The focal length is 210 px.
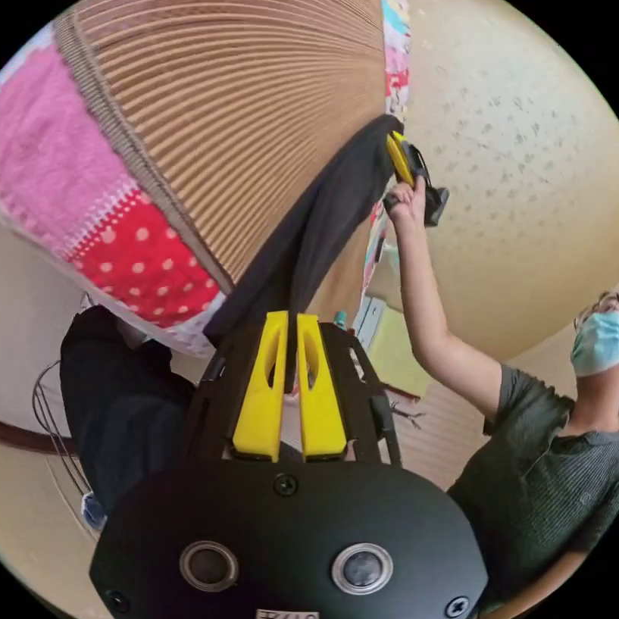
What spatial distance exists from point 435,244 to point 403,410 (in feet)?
6.573

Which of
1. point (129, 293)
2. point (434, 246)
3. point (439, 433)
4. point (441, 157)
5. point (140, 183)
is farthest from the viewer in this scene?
point (439, 433)

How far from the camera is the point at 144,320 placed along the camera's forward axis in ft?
0.687

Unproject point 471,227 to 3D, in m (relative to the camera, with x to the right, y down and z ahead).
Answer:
(1.232, -0.626, 1.290)

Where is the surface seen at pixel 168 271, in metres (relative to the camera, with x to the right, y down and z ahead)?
(-0.142, -0.040, 0.185)

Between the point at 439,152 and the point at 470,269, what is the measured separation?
1072 millimetres

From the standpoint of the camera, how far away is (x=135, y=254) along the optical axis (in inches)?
5.84

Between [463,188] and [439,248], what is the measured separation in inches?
23.56

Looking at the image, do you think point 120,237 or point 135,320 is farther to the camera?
point 135,320

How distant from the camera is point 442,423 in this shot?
7.463 ft

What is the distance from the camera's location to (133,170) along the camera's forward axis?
0.109 m

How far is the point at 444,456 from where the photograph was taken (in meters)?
2.119

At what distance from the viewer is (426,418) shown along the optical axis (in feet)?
7.644

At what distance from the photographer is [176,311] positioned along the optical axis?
22.4 cm

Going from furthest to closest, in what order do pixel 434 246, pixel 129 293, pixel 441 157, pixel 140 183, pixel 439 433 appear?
pixel 439 433
pixel 434 246
pixel 441 157
pixel 129 293
pixel 140 183

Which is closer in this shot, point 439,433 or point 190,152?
point 190,152

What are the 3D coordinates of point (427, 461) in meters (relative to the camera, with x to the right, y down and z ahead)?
(1.598, 1.967, 2.129)

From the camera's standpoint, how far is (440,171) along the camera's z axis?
1080 mm

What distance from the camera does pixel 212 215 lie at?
0.199 metres

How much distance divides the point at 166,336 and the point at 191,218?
171 millimetres

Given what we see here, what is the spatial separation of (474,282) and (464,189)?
956 mm

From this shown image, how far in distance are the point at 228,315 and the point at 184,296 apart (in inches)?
2.56

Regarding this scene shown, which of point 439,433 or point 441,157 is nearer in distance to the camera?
point 441,157
